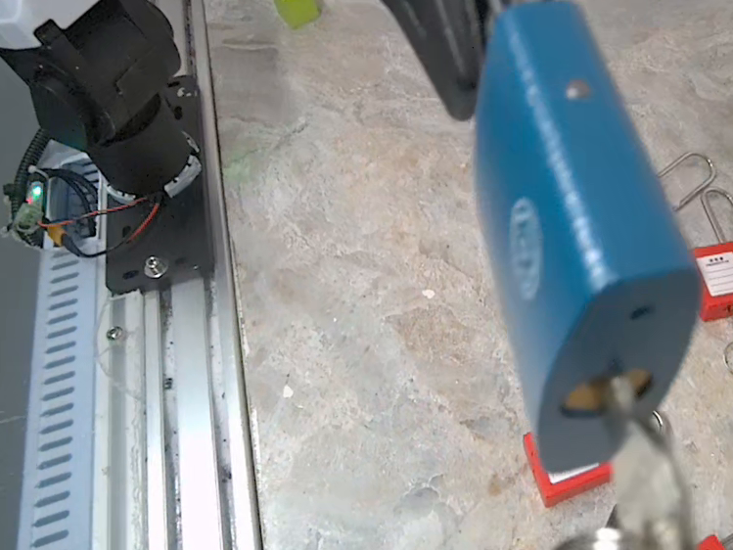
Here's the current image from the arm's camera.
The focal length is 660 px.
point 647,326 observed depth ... 6.1 centimetres
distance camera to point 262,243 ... 53.3 centimetres
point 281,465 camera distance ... 43.9 centimetres
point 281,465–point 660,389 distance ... 39.0 centimetres
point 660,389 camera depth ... 7.0 centimetres
